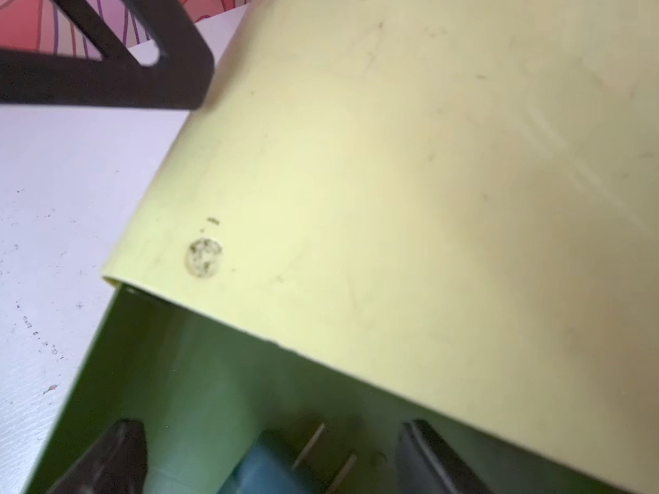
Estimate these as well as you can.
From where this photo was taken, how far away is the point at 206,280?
86 mm
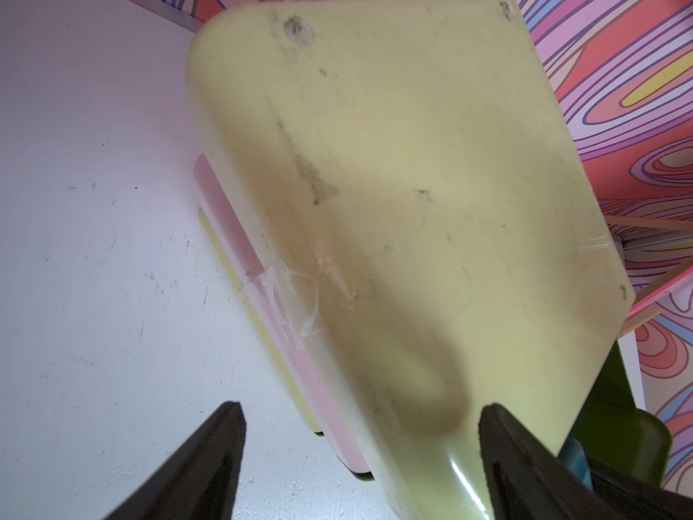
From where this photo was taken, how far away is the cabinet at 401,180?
102 mm
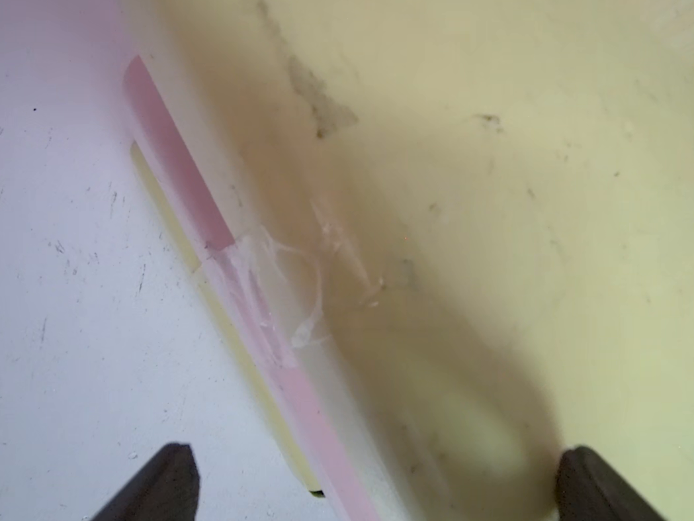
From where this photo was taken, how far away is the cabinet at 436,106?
94 mm
